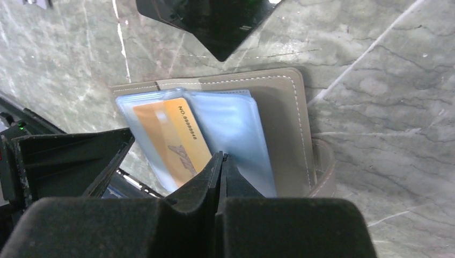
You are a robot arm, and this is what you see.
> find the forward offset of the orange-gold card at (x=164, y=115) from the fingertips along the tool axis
2.7 centimetres
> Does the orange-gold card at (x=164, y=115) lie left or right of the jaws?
left
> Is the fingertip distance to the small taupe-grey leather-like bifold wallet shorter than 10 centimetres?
yes
